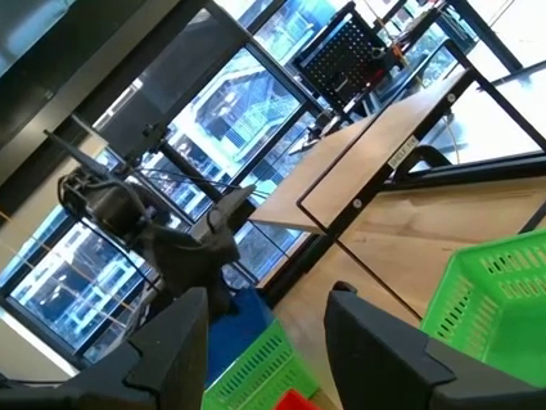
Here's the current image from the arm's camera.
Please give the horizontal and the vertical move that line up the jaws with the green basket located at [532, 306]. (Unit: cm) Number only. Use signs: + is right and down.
+22.3, +11.0
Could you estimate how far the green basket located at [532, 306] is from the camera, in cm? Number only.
32.0
